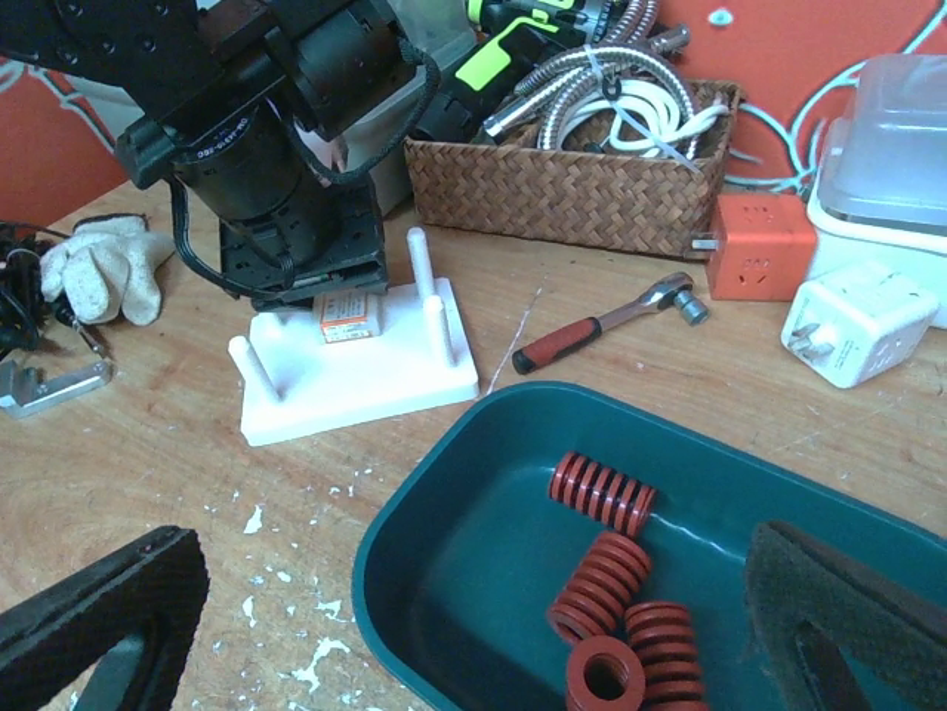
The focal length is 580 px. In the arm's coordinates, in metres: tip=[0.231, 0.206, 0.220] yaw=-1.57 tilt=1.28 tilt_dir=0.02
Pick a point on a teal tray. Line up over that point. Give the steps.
Teal tray: pixel (444, 519)
Going straight down, the gripper lands: below the picture
Error right in the picture: about -0.033 m
Error up in the picture: about 0.114 m
Picture right, in the arm's axes = (cos(yaw), sin(yaw)) = (cos(-1.57), sin(-1.57)) = (0.001, -1.000)
Picture up, in the arm's axes = (-sin(yaw), cos(yaw)) = (1.000, 0.001)
Move = error right * picture right + error up * picture up = -0.033 * (0.001, -1.000) + 0.114 * (1.000, 0.001) = (0.114, 0.033) m
Goal = tip + move = (0.231, 0.206) + (0.114, 0.033) = (0.345, 0.239) m
Length of the move = sqrt(0.114^2 + 0.033^2) = 0.119 m
Lined up already (within 0.02 m)? 0.119 >= 0.02, so no
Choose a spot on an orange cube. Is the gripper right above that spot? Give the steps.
Orange cube: pixel (758, 245)
Going straight down, the gripper lands: below the picture
Error right in the picture: about 0.183 m
Error up in the picture: about 0.295 m
Picture right, in the arm's axes = (cos(yaw), sin(yaw)) = (cos(-1.57), sin(-1.57)) = (0.001, -1.000)
Picture up, in the arm's axes = (-sin(yaw), cos(yaw)) = (1.000, 0.001)
Move = error right * picture right + error up * picture up = 0.183 * (0.001, -1.000) + 0.295 * (1.000, 0.001) = (0.295, -0.183) m
Goal = tip + move = (0.231, 0.206) + (0.295, -0.183) = (0.526, 0.023) m
Length of the move = sqrt(0.295^2 + (-0.183)^2) = 0.347 m
Lined up (within 0.02 m)? 0.347 >= 0.02, so no
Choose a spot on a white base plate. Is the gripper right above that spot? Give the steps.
White base plate: pixel (369, 382)
Going straight down, the gripper lands: below the picture
Error right in the picture: about -0.090 m
Error up in the picture: about 0.223 m
Picture right, in the arm's axes = (cos(yaw), sin(yaw)) = (cos(-1.57), sin(-1.57)) = (0.001, -1.000)
Picture up, in the arm's axes = (-sin(yaw), cos(yaw)) = (1.000, 0.001)
Move = error right * picture right + error up * picture up = -0.090 * (0.001, -1.000) + 0.223 * (1.000, 0.001) = (0.223, 0.090) m
Goal = tip + move = (0.231, 0.206) + (0.223, 0.090) = (0.454, 0.296) m
Length of the move = sqrt(0.223^2 + 0.090^2) = 0.240 m
Lined up (within 0.02 m)? 0.240 >= 0.02, so no
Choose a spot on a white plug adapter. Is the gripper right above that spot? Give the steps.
White plug adapter: pixel (851, 319)
Going straight down, the gripper lands: below the picture
Error right in the picture: about 0.210 m
Error up in the picture: about 0.216 m
Picture right, in the arm's axes = (cos(yaw), sin(yaw)) = (cos(-1.57), sin(-1.57)) = (0.001, -1.000)
Picture up, in the arm's axes = (-sin(yaw), cos(yaw)) = (1.000, 0.001)
Move = error right * picture right + error up * picture up = 0.210 * (0.001, -1.000) + 0.216 * (1.000, 0.001) = (0.216, -0.210) m
Goal = tip + move = (0.231, 0.206) + (0.216, -0.210) = (0.447, -0.004) m
Length of the move = sqrt(0.216^2 + (-0.210)^2) = 0.301 m
Lined up (within 0.02 m)? 0.301 >= 0.02, so no
